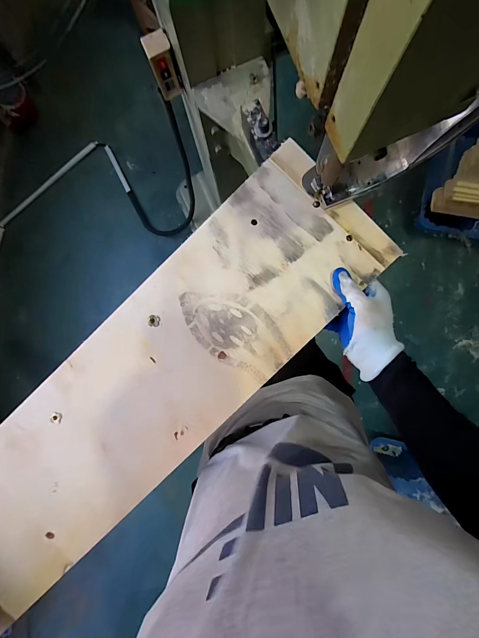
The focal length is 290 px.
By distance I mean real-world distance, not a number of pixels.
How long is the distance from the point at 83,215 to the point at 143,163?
39.7cm

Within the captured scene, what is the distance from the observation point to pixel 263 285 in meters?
0.40

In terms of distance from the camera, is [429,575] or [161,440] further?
[161,440]

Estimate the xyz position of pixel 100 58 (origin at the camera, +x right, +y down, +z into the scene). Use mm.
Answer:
(-636, -1196, 1324)

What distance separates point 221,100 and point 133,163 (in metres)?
1.08

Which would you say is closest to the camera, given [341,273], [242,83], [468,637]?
[468,637]

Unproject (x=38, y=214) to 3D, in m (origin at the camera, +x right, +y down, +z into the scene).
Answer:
(-0.959, -0.500, 1.376)

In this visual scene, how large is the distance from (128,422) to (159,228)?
4.013 ft

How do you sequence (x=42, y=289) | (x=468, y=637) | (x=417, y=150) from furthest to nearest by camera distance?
(x=42, y=289), (x=417, y=150), (x=468, y=637)

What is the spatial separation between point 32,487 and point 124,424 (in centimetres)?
16.9

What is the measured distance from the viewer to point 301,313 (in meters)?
0.40

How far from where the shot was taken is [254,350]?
40.5cm

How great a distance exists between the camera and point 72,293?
1378 millimetres

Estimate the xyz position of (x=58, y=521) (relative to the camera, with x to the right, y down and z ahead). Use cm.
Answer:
(-26.5, 29.6, 42.2)

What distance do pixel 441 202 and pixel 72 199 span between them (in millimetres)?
1630

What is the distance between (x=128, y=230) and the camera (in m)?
1.43

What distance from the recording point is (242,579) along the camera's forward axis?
18.5cm

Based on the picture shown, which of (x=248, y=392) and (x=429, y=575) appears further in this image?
(x=248, y=392)

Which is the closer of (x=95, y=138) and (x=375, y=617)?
(x=375, y=617)

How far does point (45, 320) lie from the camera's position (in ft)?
4.37

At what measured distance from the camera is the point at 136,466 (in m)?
0.42

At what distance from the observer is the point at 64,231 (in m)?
1.38

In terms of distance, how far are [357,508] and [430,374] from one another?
140.6 centimetres
